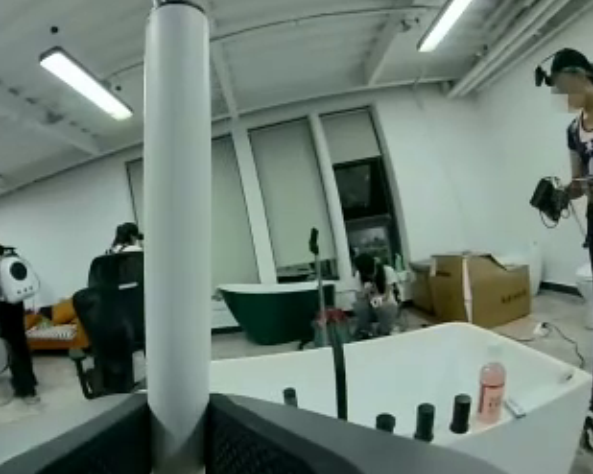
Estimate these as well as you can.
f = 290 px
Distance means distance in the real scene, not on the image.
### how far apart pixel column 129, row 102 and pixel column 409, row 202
Roughly 3.40m in a straight line.

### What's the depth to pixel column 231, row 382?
I'd say 1.03m.

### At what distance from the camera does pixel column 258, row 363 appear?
It's roughly 1.19m from the lens.

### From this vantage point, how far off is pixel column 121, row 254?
I'd estimate 1.14m.

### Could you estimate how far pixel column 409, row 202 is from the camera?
3.65m or so.

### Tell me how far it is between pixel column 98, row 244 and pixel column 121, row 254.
About 2.71m apart.

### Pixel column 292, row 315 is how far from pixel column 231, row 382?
That's roughly 1.86m.

